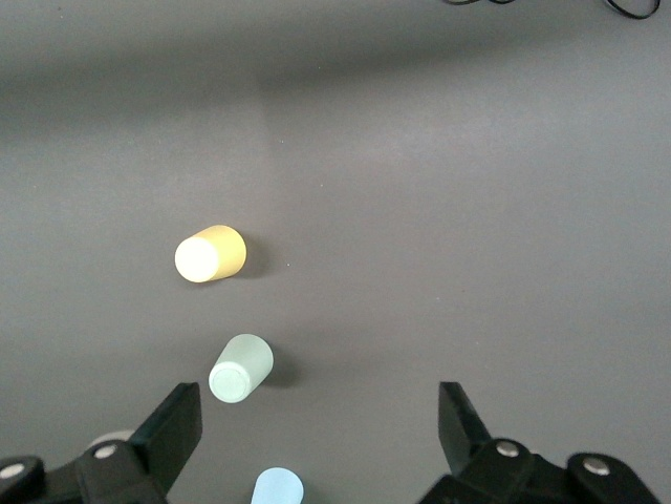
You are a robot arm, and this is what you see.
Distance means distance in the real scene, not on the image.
Q1. So how far is pixel (448, 371) from pixel (268, 103)? A rough figure will do.
A1. approx 455 mm

Q2. Depth reading at pixel (1, 198)? A rough figure will do.
A2. It's roughly 594 mm from the lens.

Q3. I want to know how far pixel (155, 231) is from the camera. A rough figure will do.
A3. About 587 mm from the camera.

Q4. Measure pixel (478, 336) to pixel (155, 231), straight line. A rough figure will do.
A4. Best guess: 490 mm.

Q5. So how far away from us is pixel (512, 358) in this picture? A rough figure will do.
A5. It's about 581 mm away.

